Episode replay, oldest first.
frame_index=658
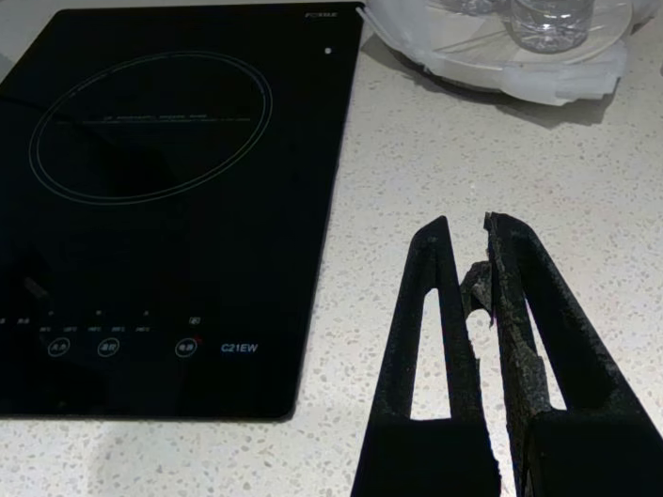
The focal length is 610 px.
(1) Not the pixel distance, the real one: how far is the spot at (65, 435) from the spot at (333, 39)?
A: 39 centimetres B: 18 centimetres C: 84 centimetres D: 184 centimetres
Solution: A
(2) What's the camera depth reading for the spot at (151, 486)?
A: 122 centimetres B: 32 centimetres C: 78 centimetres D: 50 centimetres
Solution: B
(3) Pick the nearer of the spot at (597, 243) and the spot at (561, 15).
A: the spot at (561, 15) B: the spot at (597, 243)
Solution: B
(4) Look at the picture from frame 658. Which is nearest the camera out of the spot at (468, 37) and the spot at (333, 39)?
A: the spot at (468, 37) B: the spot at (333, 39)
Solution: A
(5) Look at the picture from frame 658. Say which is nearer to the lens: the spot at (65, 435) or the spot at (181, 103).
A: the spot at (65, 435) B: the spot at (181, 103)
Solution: A
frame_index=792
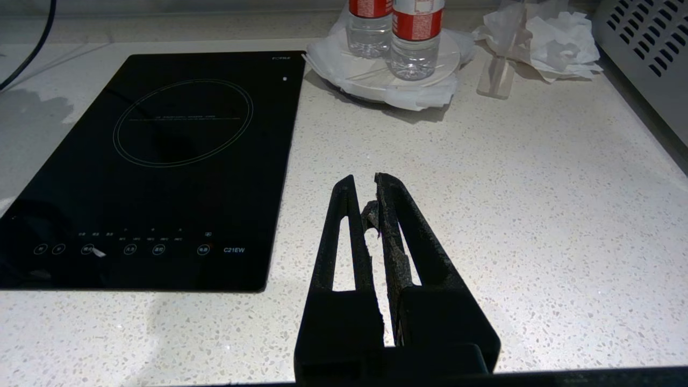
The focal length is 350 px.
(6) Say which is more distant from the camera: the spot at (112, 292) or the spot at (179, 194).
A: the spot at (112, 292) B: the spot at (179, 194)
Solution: B
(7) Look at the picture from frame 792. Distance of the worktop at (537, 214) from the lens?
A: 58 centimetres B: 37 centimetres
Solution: B
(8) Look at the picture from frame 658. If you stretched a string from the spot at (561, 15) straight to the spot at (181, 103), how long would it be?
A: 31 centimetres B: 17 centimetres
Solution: A
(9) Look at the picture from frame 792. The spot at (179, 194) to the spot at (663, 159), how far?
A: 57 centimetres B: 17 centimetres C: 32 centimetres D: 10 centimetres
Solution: A
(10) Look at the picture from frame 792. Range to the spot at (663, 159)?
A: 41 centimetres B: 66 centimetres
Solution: A
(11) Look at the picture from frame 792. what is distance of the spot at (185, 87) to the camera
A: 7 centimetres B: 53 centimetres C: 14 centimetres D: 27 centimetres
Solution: B
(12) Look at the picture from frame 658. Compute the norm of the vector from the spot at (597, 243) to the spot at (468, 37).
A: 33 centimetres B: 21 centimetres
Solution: B
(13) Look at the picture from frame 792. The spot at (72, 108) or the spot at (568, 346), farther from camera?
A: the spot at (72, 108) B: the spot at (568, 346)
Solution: A
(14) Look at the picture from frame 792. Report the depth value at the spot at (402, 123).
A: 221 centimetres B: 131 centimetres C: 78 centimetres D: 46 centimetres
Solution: D
